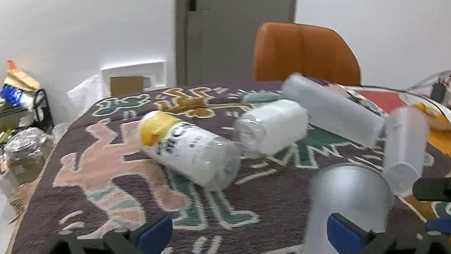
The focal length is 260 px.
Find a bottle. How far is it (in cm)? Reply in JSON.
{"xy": [198, 154], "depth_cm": 26.7}
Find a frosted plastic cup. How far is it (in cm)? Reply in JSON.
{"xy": [407, 129], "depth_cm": 33.7}
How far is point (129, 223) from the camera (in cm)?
23.6
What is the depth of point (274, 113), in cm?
33.9
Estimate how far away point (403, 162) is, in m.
0.282
